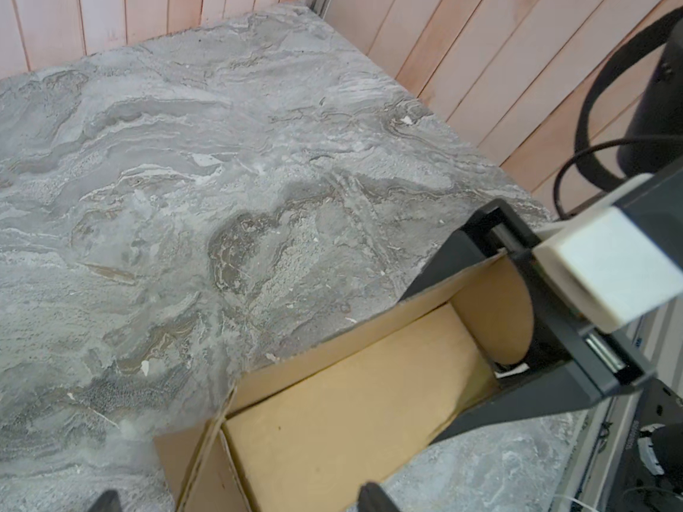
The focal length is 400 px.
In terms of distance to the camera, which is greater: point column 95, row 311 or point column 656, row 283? point column 95, row 311
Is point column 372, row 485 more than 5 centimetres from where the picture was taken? yes
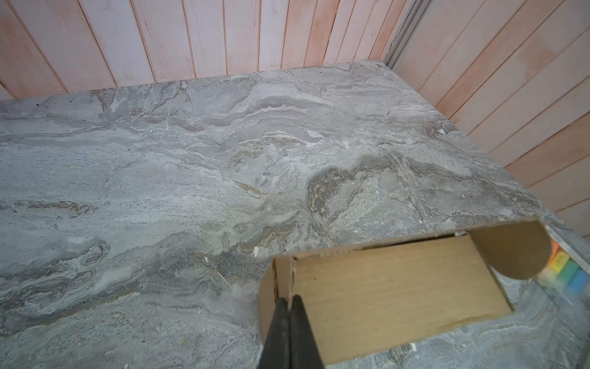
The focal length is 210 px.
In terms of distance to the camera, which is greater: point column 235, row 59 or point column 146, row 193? point column 235, row 59
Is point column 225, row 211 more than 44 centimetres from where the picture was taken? no
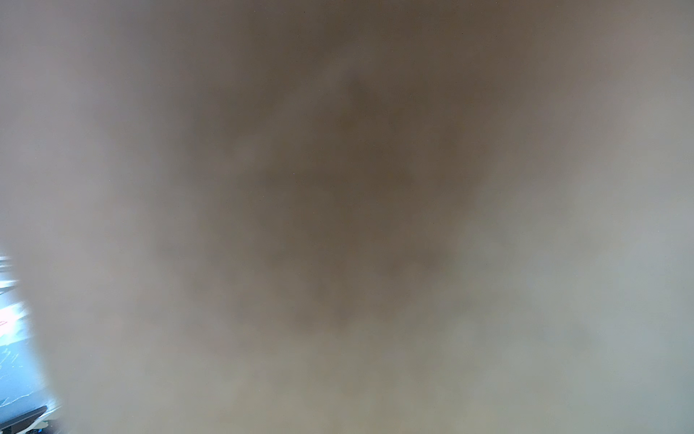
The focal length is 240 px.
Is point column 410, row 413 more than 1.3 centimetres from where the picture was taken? yes
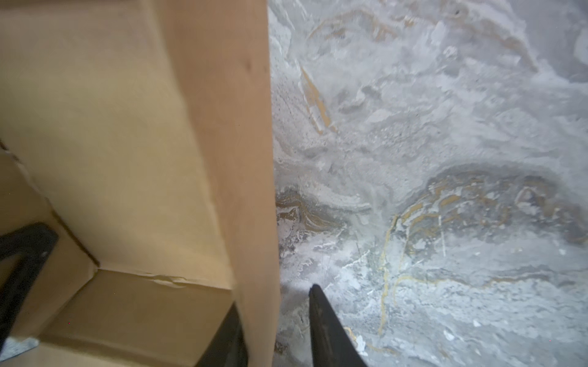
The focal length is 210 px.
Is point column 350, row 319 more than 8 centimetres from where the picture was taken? yes
